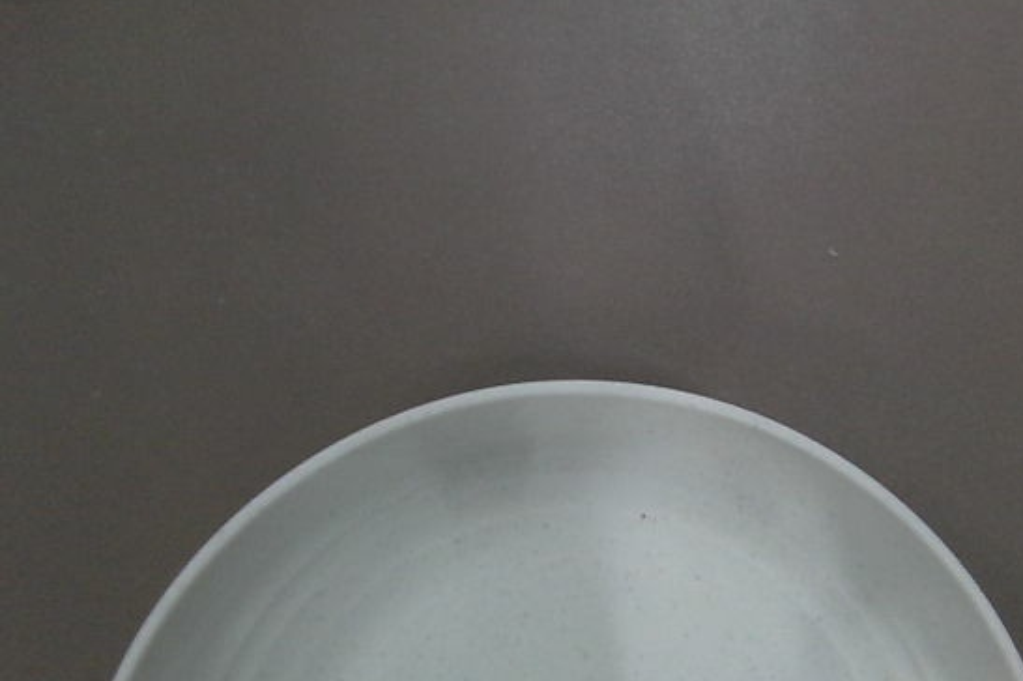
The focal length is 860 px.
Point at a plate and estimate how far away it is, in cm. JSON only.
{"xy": [547, 631], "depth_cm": 19.6}
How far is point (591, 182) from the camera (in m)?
0.212
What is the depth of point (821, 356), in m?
0.211
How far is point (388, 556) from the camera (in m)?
0.191
